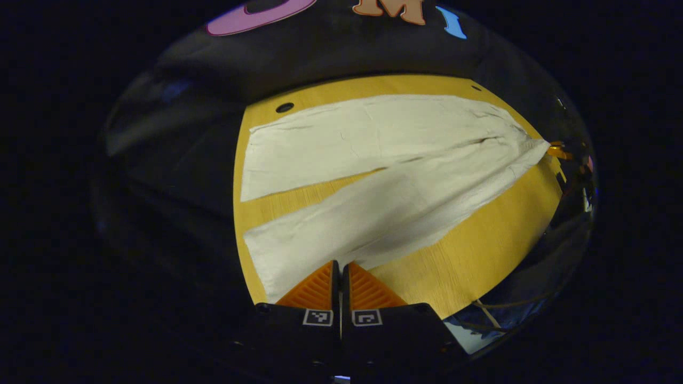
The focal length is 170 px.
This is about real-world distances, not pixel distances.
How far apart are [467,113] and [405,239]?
1.566 feet

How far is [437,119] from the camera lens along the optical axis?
0.332 meters

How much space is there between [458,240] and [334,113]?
0.381m

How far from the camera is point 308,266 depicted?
0.671 feet

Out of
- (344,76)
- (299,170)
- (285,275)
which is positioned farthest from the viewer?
(344,76)

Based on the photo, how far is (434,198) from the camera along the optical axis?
232 millimetres

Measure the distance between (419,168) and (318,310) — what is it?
0.269 metres

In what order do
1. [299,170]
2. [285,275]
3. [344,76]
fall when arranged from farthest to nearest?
[344,76] → [299,170] → [285,275]

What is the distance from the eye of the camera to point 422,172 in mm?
259

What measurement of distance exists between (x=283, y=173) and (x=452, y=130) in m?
0.383

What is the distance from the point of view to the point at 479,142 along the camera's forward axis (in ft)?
0.943

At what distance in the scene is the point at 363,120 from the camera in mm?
337

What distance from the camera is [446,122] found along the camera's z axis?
1.068 feet

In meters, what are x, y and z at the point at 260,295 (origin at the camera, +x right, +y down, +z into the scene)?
(-0.118, 0.166, 0.190)

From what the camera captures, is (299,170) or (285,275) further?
(299,170)

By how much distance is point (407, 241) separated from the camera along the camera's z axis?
207mm

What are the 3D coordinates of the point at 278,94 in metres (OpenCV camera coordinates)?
(-0.205, -0.377, 0.442)

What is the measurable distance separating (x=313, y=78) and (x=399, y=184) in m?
0.464

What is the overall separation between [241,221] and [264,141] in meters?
0.202

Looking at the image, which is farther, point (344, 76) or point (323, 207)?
point (344, 76)

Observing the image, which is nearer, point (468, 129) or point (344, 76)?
point (468, 129)

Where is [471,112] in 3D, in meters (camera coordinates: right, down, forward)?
(0.411, -0.299, 0.356)

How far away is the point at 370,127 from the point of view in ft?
1.063
